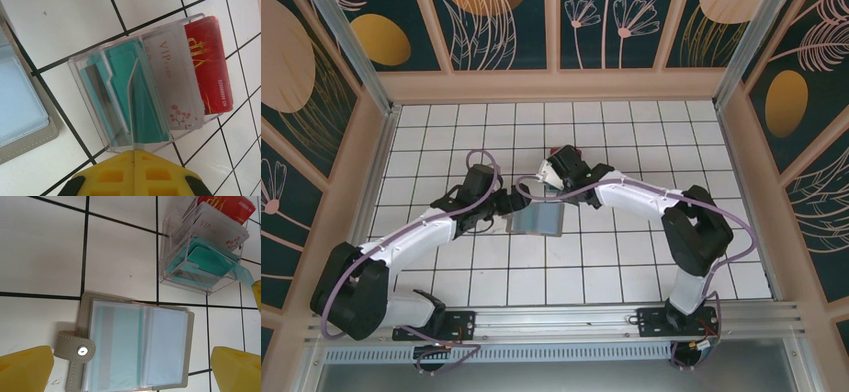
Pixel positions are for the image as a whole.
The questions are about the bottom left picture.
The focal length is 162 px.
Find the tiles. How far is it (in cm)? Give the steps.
Location: (123, 257)
Opposite edges: (119, 295), (125, 226)
Span in pixels = sqrt((125 - 119)^2 + (295 - 226)^2) = 69 px
Actual span: about 8.9 cm
Distance = focal length * actual span / span in pixels = 162 * 8.9 / 69 = 20.9 cm
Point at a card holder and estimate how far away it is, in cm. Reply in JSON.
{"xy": [134, 347], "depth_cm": 18.4}
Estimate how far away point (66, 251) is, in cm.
17.0
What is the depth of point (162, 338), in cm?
20.4
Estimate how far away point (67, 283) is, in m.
0.167
